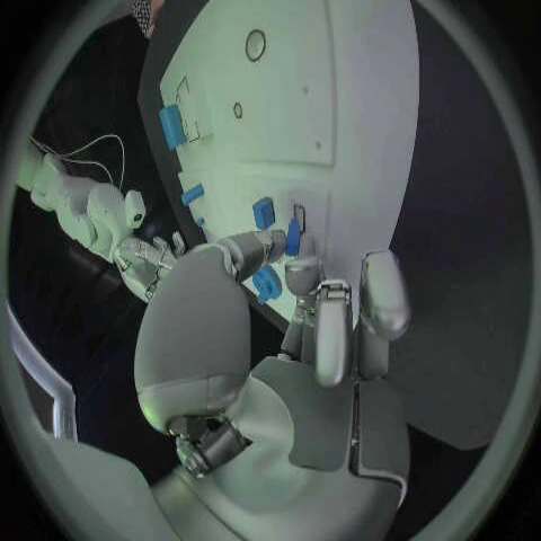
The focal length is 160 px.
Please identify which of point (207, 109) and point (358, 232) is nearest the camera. point (358, 232)
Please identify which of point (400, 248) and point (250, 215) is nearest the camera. point (400, 248)
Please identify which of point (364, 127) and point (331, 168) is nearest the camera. point (364, 127)
